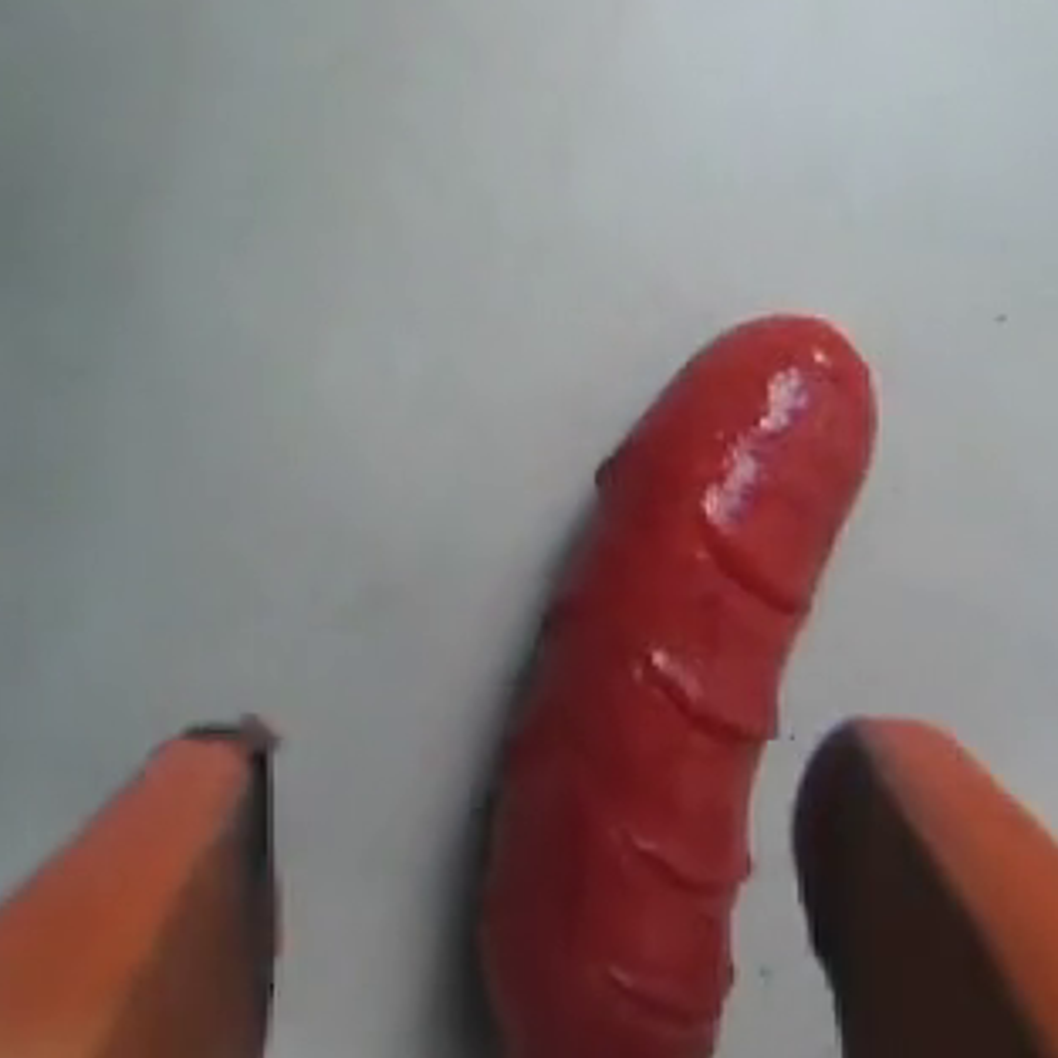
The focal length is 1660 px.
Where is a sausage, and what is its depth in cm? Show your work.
Position in the image: (620, 856)
Edge pixels: (523, 693), (758, 756)
Apparent span = sqrt((758 - 523)^2 + (756 - 693)^2) = 243 px
Physical span: about 2.6 cm
Depth = focal length * physical span / apparent span = 1660 * 2.6 / 243 = 17.8 cm
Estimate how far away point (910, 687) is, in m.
0.21
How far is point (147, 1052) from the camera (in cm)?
8.5
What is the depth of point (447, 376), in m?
0.20
